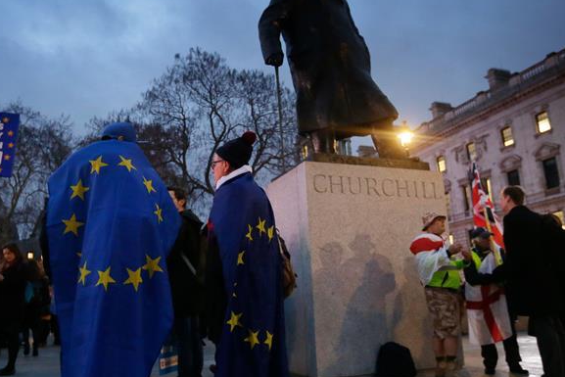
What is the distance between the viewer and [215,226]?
305 cm

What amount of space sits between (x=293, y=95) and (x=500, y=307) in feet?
70.3

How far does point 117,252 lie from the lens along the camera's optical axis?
228cm

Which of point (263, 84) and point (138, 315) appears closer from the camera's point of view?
point (138, 315)

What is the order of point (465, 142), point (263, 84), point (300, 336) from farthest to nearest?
point (465, 142) → point (263, 84) → point (300, 336)

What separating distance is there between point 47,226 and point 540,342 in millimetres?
4318

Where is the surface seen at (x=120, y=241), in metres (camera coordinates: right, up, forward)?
(-0.83, -0.27, 2.31)

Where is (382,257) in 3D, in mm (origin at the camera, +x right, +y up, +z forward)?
(1152, -807, 5520)

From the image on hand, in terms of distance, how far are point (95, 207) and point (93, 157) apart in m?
0.31

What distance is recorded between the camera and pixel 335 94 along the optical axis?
19.4 ft

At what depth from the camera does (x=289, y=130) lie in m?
24.8

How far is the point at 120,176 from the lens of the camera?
2.49 m

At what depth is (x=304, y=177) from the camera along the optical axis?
5383 millimetres

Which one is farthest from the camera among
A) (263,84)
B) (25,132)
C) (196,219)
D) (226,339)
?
(25,132)

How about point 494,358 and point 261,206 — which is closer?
point 261,206

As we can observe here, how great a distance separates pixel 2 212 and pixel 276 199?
3111 cm

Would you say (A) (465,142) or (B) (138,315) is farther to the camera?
(A) (465,142)

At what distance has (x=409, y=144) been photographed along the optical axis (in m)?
44.6

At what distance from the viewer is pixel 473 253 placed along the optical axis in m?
6.03

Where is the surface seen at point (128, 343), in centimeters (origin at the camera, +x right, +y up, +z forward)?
(-75, -76, 218)

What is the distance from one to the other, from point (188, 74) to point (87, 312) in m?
22.4

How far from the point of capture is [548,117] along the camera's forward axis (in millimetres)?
36933

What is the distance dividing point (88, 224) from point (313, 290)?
10.2 ft
